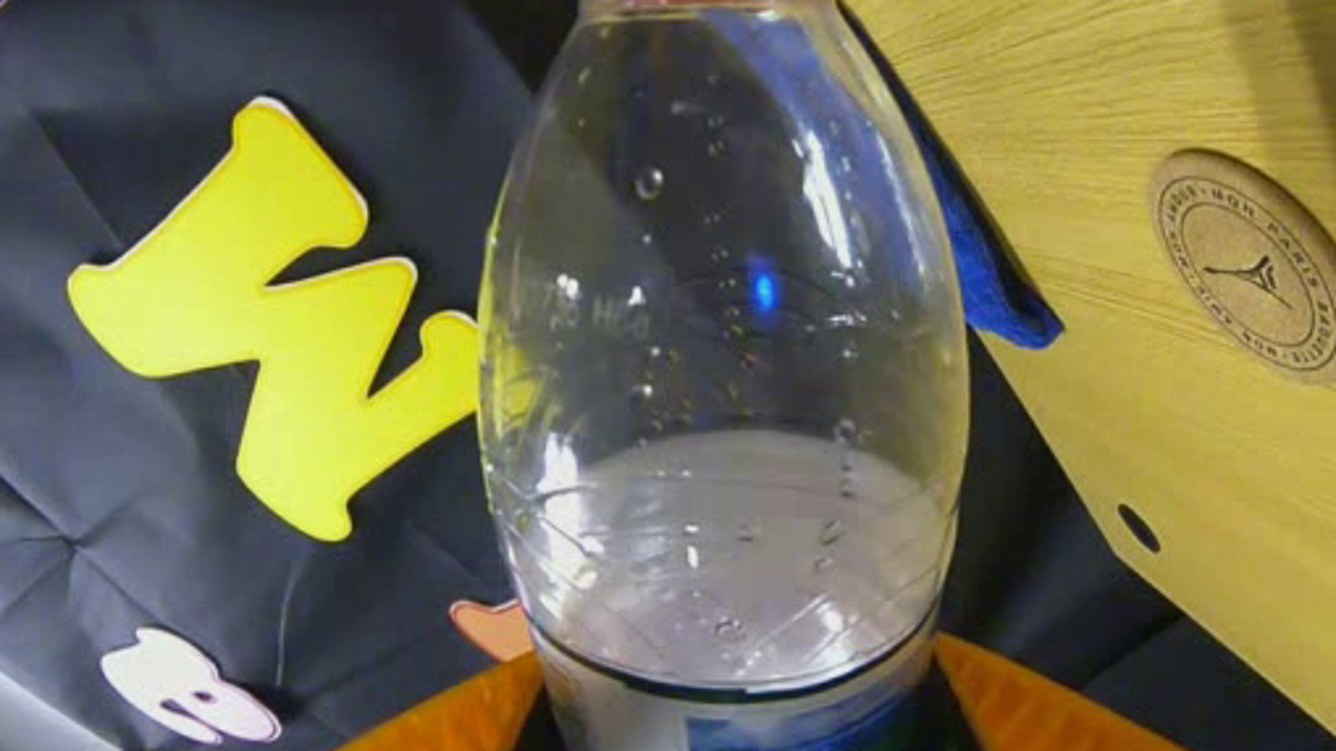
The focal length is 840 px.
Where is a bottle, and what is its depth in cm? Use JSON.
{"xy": [723, 395], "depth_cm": 8.4}
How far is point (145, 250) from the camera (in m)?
0.566
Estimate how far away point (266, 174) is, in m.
0.566
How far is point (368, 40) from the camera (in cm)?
55.1
